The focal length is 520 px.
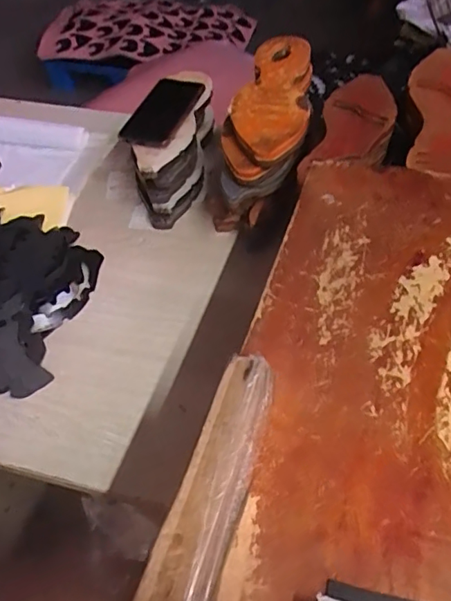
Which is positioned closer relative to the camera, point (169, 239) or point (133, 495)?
point (133, 495)

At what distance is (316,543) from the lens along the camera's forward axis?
334 millimetres

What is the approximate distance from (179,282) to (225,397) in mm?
381

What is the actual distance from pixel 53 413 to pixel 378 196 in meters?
0.445

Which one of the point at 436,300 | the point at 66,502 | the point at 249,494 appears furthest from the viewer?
the point at 66,502

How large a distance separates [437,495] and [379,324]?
14.4cm

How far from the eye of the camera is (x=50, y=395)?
642mm

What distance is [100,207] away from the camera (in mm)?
885

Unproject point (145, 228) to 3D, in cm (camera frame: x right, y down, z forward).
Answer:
(-12.3, -11.1, 81.6)

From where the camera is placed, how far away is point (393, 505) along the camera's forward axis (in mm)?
343

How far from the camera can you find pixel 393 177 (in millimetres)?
549

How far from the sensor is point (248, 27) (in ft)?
8.369

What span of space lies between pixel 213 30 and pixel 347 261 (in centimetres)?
238.4

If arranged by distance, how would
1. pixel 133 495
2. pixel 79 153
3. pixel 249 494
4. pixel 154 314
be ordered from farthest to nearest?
1. pixel 79 153
2. pixel 154 314
3. pixel 133 495
4. pixel 249 494

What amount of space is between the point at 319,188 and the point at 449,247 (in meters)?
0.147

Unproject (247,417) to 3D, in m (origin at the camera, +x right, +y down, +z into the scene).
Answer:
(0.016, 0.084, 0.373)

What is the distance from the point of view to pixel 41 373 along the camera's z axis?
0.649m

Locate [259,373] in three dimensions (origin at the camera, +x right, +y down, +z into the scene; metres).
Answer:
(0.026, 0.055, 0.393)

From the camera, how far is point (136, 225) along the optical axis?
2.705 ft

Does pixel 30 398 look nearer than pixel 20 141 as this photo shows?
Yes

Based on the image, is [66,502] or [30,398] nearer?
[30,398]

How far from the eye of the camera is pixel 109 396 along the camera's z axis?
0.630m

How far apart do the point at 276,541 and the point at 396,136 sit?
23.95 inches
